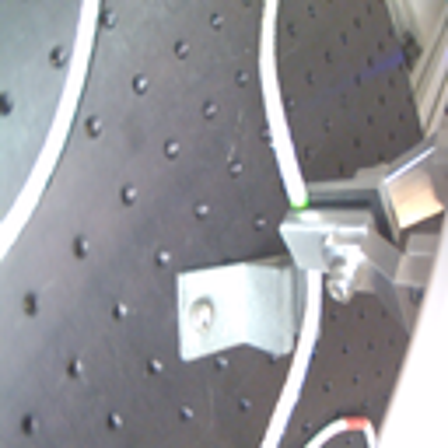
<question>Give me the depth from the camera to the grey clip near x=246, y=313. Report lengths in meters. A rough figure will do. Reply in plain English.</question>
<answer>From the lens, the grey clip near x=246, y=313 is about 0.17 m away.</answer>
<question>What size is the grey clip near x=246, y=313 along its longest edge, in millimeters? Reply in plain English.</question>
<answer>In real life, the grey clip near x=246, y=313 is about 48 mm long.</answer>
